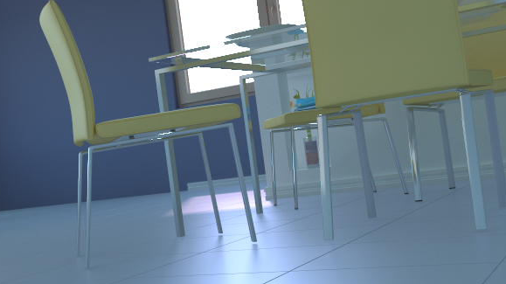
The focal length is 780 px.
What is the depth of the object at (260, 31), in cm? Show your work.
Endpoints: (226, 39), (303, 24)
Actual size ≈ 24.6 cm
Size in pixels = √((303 - 226)² + (39 - 24)²) = 78 px
Depth = focal length · actual size / size in pixels = 780 · 24.6 / 78 = 246.0 cm
